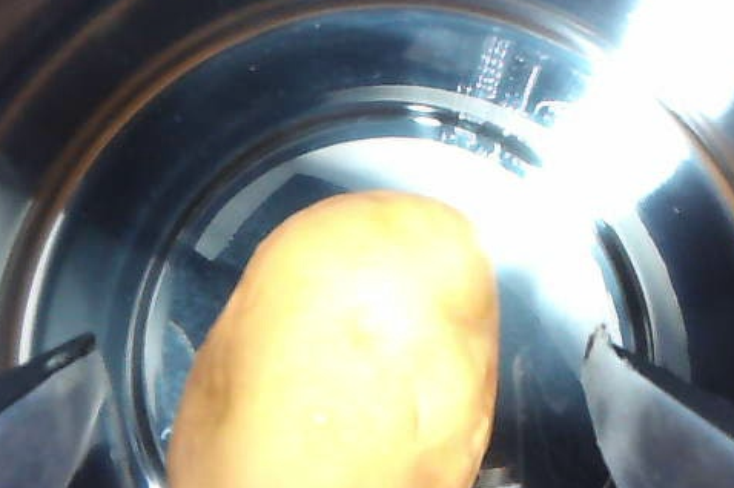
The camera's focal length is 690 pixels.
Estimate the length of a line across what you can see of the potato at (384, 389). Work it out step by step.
Actual size ≈ 5.7 cm
Edge pixels: (185, 389), (496, 389)
Size in pixels = 496 − 185 = 311 px
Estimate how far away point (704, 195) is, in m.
0.166
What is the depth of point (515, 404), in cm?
18.9
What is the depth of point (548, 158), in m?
0.194
